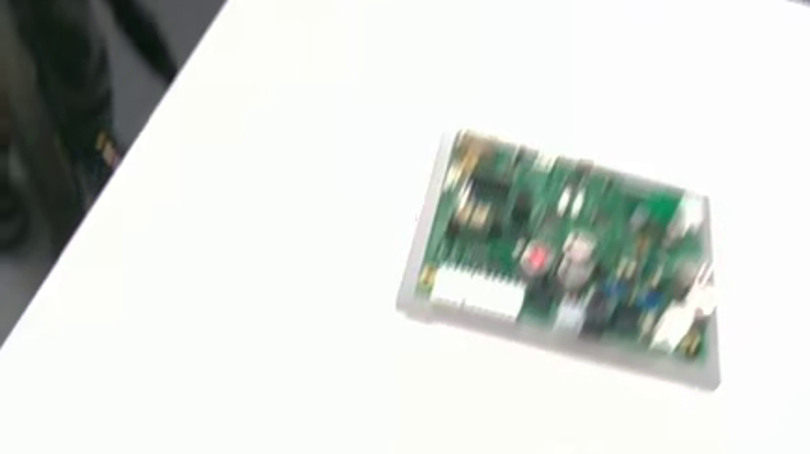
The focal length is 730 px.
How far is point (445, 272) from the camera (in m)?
0.432
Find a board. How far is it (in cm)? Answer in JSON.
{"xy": [591, 259], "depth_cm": 45.5}
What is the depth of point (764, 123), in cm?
81.4
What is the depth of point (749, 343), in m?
0.631
